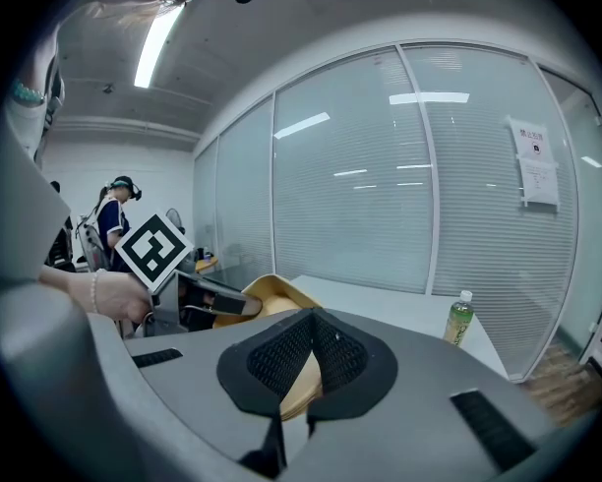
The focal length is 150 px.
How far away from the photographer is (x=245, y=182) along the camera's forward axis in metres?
1.31

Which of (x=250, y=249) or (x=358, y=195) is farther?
(x=250, y=249)

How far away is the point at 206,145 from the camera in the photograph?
5.985 feet

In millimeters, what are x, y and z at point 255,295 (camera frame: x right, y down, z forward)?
(-68, 81, 209)

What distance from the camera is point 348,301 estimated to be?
2.203ft

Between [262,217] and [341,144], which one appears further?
[262,217]

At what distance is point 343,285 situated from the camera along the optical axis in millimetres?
843

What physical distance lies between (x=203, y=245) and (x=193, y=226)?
548 millimetres

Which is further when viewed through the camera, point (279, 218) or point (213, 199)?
point (213, 199)

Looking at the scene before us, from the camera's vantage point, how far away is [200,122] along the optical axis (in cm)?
204.3

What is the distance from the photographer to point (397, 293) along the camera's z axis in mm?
681

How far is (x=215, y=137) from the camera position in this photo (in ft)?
5.36

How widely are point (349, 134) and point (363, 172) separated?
0.872ft

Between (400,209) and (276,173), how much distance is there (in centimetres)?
89.4

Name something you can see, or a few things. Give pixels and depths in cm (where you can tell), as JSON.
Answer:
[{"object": "table", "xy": [383, 306], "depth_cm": 59.2}, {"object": "tray", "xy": [276, 291]}, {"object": "bottle", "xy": [461, 318]}]

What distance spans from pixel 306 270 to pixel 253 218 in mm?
663

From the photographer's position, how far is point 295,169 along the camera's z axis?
98.6 cm

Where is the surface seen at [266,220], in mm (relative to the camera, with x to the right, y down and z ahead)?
(-286, -164, 1194)
